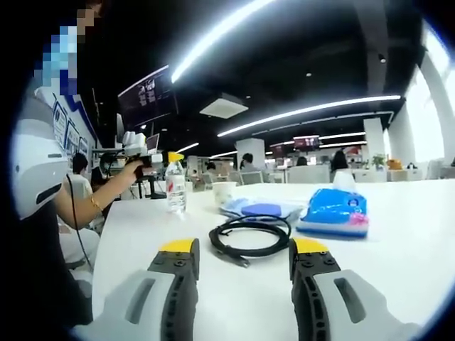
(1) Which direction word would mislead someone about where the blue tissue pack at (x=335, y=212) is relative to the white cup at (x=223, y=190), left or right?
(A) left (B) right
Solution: (A)
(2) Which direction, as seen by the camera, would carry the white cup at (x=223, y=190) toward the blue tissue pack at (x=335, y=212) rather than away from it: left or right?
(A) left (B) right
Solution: (B)
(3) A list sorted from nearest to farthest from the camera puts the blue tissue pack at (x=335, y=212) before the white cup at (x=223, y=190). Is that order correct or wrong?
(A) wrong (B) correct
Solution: (B)
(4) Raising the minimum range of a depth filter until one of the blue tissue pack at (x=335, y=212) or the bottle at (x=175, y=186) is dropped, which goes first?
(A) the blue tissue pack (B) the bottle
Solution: (A)
